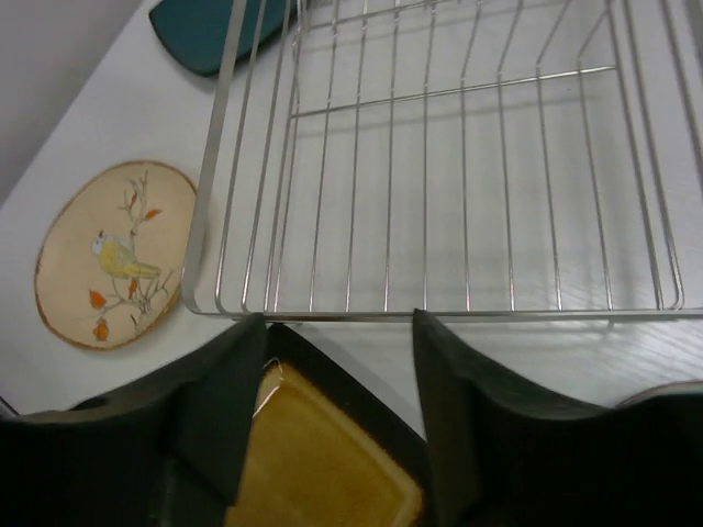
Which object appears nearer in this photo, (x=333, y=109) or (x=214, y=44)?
(x=333, y=109)

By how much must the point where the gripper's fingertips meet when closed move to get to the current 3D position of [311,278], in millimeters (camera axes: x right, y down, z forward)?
(-31, -9, 221)

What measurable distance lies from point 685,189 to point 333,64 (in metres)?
0.333

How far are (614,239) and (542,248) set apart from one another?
0.163 ft

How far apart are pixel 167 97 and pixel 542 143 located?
1.367ft

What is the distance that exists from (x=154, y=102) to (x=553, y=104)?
436mm

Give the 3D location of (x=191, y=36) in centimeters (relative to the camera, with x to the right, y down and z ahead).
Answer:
(-18.8, -26.8, 50.0)

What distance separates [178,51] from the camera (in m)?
0.498

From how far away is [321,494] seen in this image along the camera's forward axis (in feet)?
1.021

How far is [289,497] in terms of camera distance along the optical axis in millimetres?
317

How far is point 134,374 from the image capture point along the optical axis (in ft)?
1.300

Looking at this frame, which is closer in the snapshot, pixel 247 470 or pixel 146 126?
pixel 247 470

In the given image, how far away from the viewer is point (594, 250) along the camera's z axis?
315 millimetres

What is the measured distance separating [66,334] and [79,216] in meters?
0.137

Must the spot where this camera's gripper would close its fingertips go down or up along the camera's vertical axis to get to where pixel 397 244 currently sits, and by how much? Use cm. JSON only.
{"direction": "up", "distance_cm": 3.8}

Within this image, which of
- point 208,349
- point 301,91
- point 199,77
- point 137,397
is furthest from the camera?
point 199,77

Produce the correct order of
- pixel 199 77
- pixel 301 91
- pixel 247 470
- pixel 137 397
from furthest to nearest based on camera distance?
pixel 199 77 → pixel 301 91 → pixel 247 470 → pixel 137 397

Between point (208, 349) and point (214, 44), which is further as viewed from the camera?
point (214, 44)

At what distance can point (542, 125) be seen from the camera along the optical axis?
1.173 ft

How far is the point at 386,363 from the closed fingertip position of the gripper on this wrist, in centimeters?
19.4

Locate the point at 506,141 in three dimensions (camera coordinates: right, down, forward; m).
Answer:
(0.129, -0.106, 0.363)

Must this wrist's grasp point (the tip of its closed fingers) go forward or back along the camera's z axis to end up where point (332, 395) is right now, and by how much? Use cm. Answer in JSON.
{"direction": "forward", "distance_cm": 17.3}

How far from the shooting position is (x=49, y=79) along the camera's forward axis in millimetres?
566

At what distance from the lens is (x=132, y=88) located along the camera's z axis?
53.6 cm

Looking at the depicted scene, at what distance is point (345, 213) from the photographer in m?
0.385

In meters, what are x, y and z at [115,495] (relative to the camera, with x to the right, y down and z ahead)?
(-0.033, 0.032, 0.060)

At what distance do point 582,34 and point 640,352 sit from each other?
276mm
